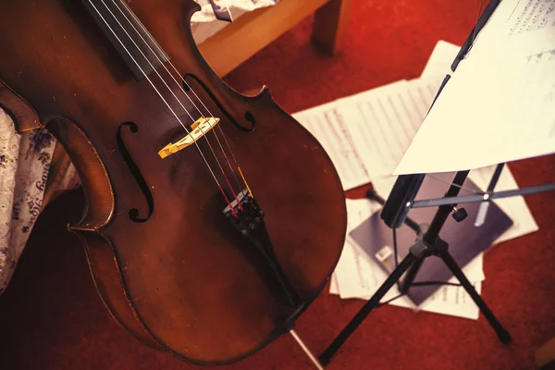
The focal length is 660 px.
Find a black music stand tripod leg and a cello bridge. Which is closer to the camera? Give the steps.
Black music stand tripod leg: pixel (371, 303), depth ≈ 105.4 cm
Cello bridge: pixel (191, 136), depth ≈ 89.6 cm
Compare the depths: 89.6 < 105.4
Closer: cello bridge
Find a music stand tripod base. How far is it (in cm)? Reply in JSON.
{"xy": [414, 262], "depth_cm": 105.4}
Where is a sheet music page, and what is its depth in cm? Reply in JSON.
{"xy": [346, 136], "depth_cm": 139.3}
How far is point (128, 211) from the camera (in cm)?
87.6
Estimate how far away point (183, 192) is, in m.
0.91
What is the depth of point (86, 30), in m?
0.86
